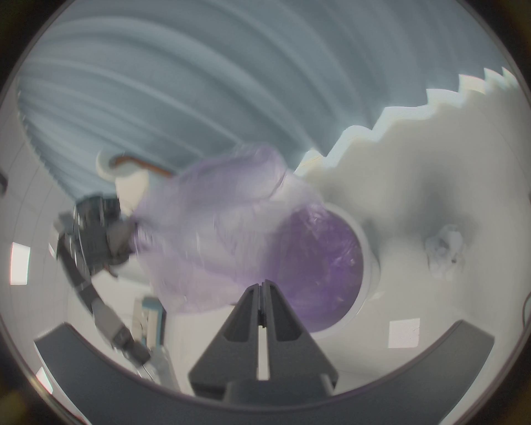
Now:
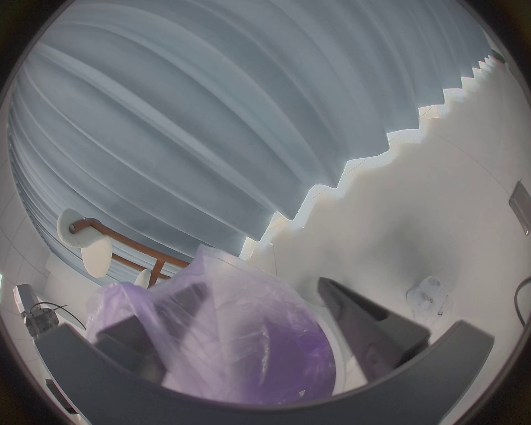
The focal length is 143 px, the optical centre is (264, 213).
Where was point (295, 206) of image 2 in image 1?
[329, 143]
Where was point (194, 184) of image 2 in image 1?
[232, 116]
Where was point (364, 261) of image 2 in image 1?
[390, 202]
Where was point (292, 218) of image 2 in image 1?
[325, 155]
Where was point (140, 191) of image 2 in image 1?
[177, 126]
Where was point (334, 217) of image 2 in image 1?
[367, 159]
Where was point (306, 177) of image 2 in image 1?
[343, 116]
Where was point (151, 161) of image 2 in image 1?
[190, 94]
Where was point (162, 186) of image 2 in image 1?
[201, 118]
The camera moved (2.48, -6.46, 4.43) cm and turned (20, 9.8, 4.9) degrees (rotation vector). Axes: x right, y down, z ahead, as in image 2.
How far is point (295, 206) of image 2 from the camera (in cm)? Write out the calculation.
In image 1: (329, 143)
Lens distortion: too large to triangulate
Estimated depth ~ 55.5 cm
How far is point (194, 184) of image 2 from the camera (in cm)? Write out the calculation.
In image 1: (232, 116)
Lens distortion: too large to triangulate
Estimated depth ~ 47.4 cm
